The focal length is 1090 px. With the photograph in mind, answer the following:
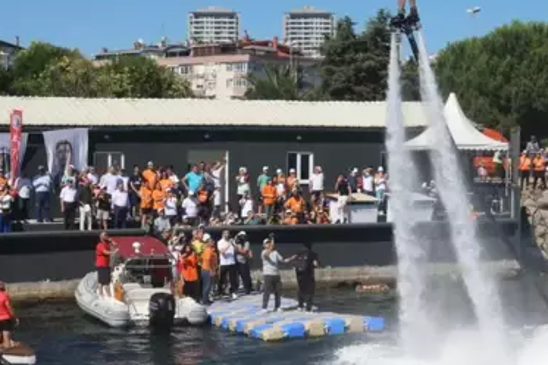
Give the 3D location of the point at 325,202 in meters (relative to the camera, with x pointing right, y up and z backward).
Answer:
(2.04, -0.79, -43.08)

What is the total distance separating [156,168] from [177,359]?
1481 centimetres

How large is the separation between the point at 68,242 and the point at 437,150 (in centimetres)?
1716

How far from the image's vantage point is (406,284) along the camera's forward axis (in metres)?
28.0

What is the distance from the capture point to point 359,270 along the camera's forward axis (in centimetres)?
4232

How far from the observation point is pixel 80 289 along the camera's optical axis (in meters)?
35.6

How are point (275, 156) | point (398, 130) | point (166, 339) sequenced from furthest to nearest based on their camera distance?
point (275, 156)
point (166, 339)
point (398, 130)

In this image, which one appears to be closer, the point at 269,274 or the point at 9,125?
the point at 269,274

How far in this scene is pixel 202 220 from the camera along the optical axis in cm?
3970

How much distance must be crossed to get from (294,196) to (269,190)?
973mm

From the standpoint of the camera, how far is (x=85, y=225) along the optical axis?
126ft

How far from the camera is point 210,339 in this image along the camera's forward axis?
30.7 m

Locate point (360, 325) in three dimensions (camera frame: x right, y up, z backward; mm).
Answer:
(2508, -4140, -31424)

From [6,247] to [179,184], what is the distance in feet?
22.3

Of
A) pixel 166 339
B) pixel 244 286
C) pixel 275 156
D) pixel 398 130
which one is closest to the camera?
pixel 398 130

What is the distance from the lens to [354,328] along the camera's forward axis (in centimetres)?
3128

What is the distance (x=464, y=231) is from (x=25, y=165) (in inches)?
815

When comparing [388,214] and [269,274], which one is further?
[388,214]

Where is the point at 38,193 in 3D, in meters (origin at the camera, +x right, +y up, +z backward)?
(-8.27, -0.38, -38.66)

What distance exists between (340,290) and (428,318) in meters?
11.9

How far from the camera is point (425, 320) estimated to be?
1107 inches

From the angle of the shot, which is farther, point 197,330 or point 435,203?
point 435,203

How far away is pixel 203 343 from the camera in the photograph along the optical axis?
98.6 feet
